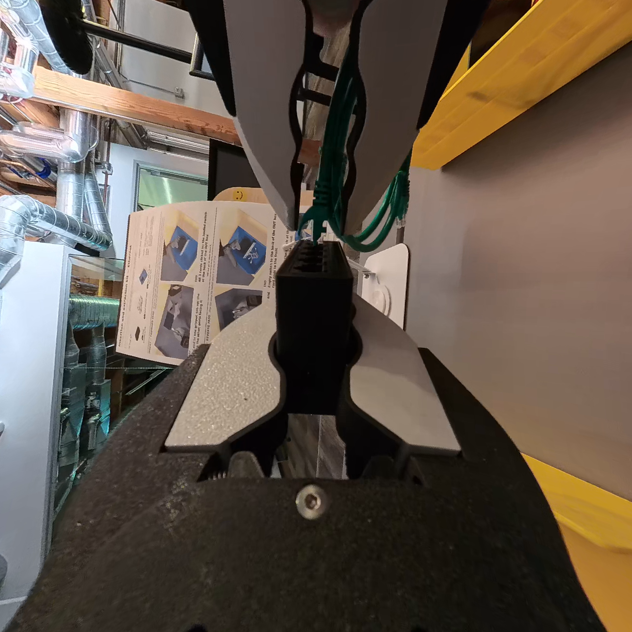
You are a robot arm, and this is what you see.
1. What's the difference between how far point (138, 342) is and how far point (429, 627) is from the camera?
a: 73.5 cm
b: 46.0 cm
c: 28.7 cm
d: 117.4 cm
b
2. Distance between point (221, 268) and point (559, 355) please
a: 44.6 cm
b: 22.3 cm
a
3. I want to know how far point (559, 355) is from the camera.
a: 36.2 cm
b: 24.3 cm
b
